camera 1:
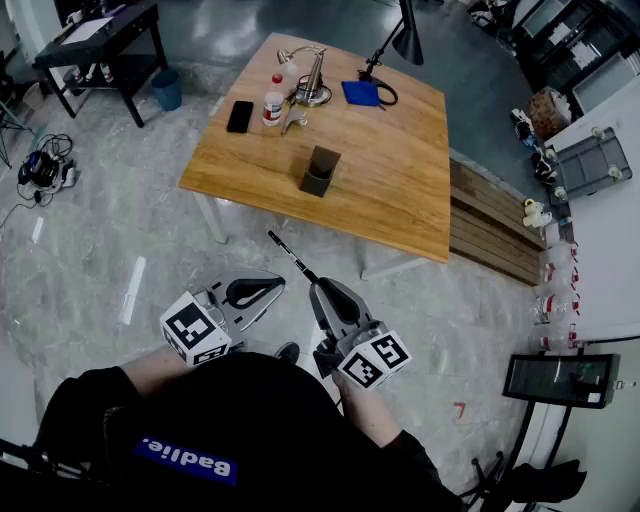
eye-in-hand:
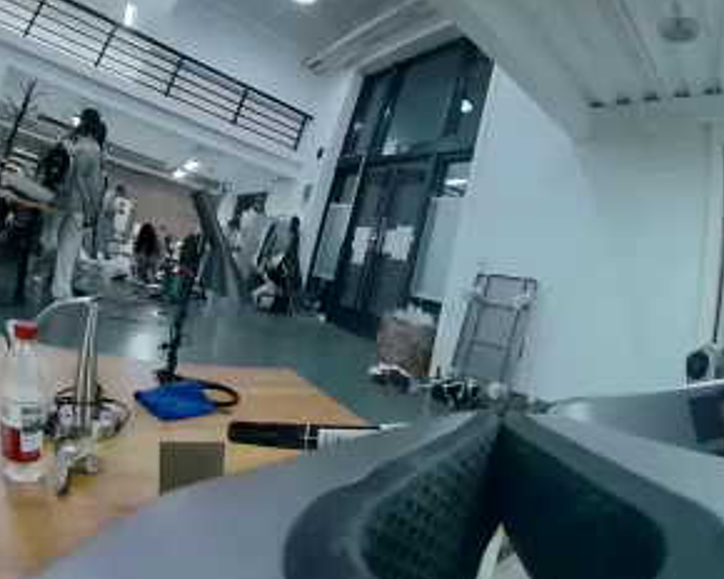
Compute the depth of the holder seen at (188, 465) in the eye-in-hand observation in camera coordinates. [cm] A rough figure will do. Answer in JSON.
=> {"answer_cm": 48}
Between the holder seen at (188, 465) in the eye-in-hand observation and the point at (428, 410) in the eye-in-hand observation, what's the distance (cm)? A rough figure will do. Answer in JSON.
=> {"answer_cm": 257}
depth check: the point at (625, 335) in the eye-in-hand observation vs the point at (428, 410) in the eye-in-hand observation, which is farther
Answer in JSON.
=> {"answer": "point at (428, 410) in the eye-in-hand observation"}
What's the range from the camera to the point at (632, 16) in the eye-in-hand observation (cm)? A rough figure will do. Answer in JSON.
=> {"answer_cm": 140}
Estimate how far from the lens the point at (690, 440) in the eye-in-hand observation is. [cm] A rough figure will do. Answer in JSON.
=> {"answer_cm": 12}
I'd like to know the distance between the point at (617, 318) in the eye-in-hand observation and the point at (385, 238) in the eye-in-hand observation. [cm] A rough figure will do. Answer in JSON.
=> {"answer_cm": 293}
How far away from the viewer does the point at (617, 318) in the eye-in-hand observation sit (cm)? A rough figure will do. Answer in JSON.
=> {"answer_cm": 227}
